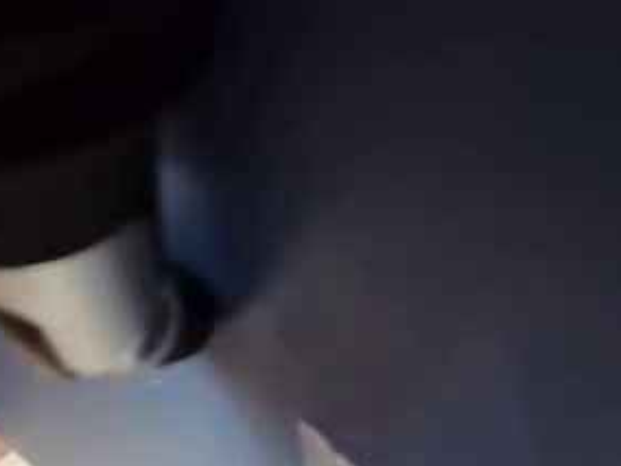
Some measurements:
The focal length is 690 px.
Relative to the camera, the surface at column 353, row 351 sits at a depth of 9 cm.
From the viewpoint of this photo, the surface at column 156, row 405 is 13 cm away.
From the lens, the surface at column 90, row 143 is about 7 cm away.
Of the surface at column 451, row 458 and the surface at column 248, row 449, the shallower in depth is the surface at column 451, row 458.
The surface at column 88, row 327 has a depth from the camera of 9 cm.
